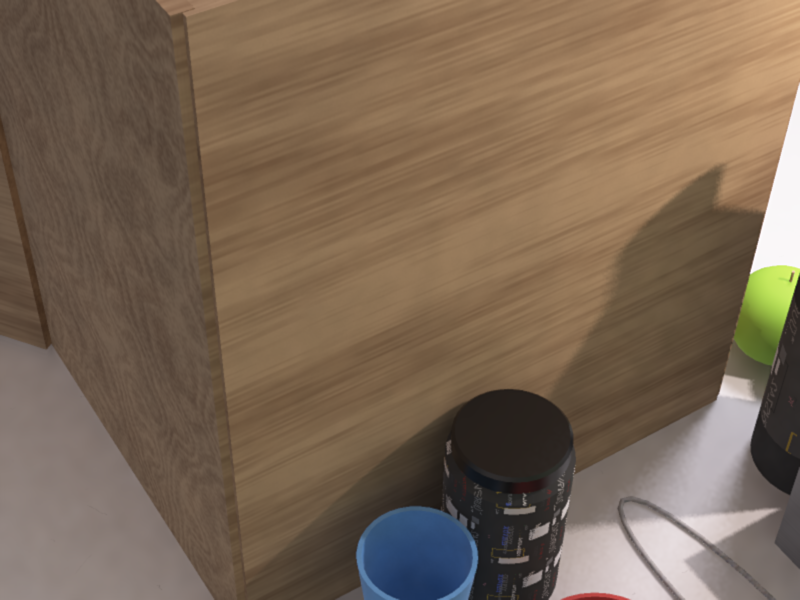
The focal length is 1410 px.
camera to the spot at pixel (720, 173) distance pls
Answer in cm. Number only.
88.3

Distance from camera: which is greater, the spot at pixel (709, 54) or the spot at pixel (761, 416)?
spot at pixel (761, 416)

If I'm looking through this camera, how far away is the spot at pixel (600, 208) (cm)? Number only.
83.4

